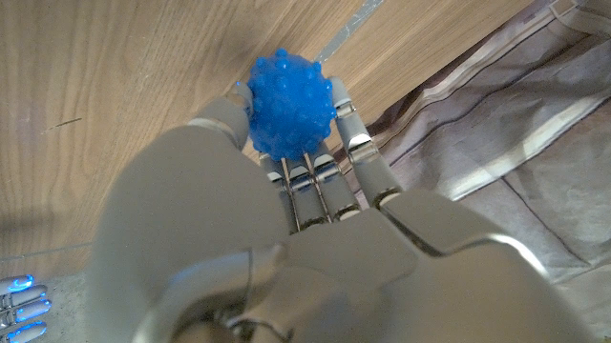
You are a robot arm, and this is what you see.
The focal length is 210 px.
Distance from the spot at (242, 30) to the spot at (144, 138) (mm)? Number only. 168
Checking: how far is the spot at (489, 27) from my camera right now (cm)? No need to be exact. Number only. 35
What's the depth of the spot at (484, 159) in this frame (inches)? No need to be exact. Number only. 15
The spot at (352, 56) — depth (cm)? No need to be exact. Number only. 28
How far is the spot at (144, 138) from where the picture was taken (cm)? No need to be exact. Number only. 25
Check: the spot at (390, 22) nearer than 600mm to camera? Yep.
